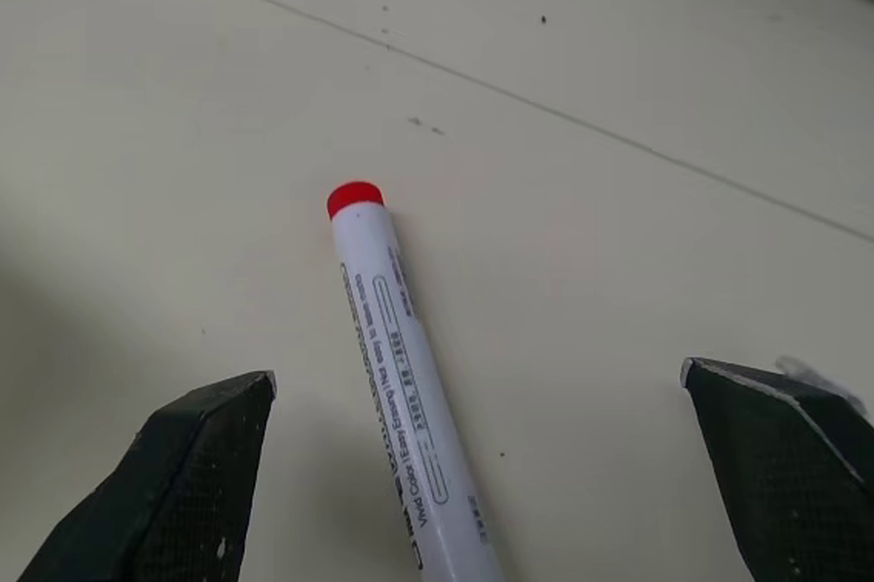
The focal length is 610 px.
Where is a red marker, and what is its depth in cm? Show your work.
Location: (406, 444)
Endpoints: (389, 453), (456, 432)
Apparent size = √((456 − 389)² + (453 − 432)²) = 70 px
Real size ≈ 1.4 cm
Depth = focal length × real size / apparent size = 610 × 1.4 / 70 = 12.2 cm
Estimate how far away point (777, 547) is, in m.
0.075
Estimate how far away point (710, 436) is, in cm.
9.4
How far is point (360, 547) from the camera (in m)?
0.116
